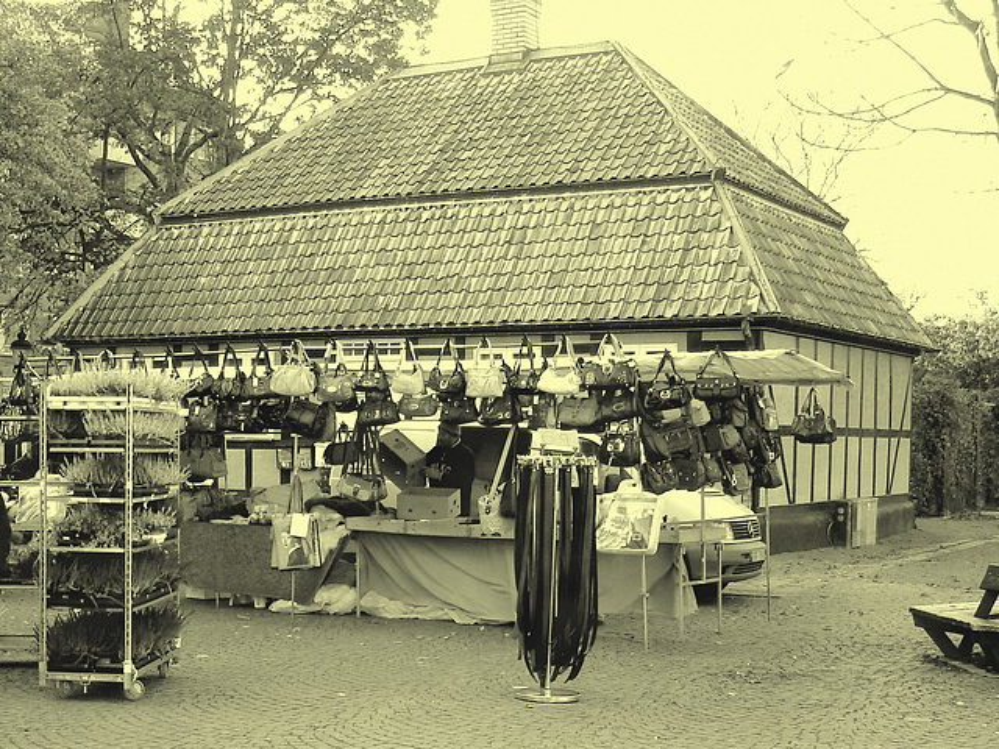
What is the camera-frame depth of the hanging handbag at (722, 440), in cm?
1251.6
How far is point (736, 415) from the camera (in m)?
12.531
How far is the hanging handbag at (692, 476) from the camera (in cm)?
1220.3
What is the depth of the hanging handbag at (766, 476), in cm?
1332.0
